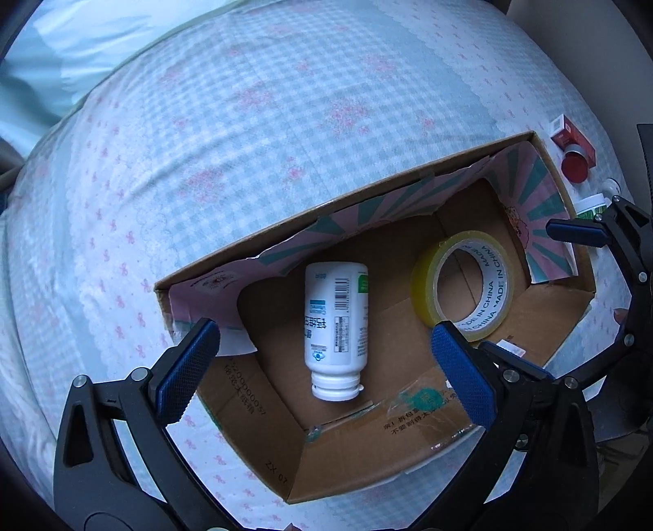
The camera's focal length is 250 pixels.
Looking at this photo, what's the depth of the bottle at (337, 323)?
approx. 6.7 in
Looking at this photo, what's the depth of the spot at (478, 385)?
approx. 2.6 in
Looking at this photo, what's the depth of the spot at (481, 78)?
approx. 10.5 in
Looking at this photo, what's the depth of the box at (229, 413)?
approx. 5.0 in
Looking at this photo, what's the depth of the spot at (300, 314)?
approx. 8.3 in
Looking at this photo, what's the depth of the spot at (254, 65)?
approx. 10.0 in
